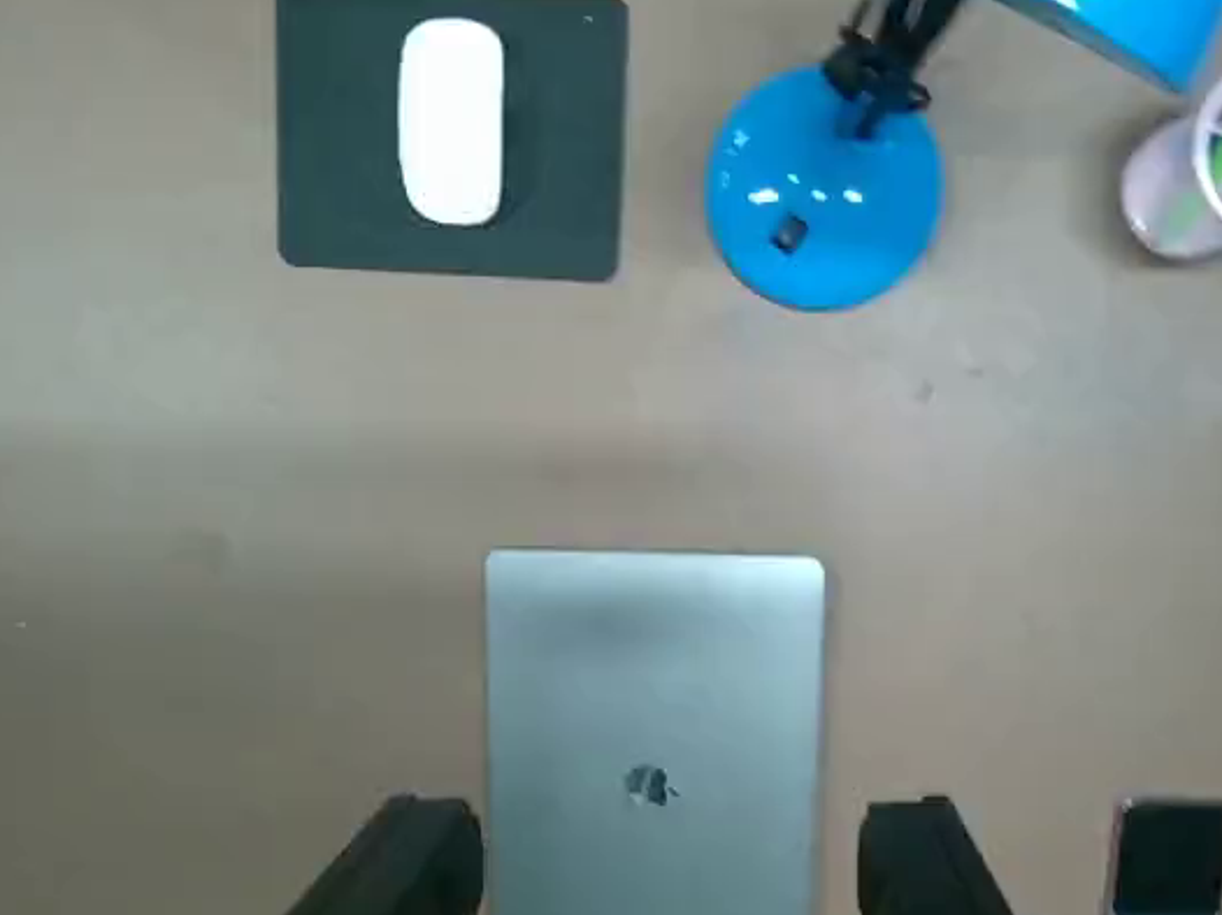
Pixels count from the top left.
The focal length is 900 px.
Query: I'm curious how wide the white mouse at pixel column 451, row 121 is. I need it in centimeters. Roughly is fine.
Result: 6 centimeters
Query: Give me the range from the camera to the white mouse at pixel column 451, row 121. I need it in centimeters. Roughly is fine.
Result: It's roughly 51 centimeters from the lens.
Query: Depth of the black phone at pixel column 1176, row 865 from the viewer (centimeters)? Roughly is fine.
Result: Somewhere near 59 centimeters.
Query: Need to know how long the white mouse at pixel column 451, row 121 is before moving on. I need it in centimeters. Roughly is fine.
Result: 11 centimeters, roughly.
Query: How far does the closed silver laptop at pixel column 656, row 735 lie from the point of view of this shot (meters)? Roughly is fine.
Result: I'd say 0.58 meters.
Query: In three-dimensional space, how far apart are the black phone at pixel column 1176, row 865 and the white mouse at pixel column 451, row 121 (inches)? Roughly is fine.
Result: That's roughly 25 inches.
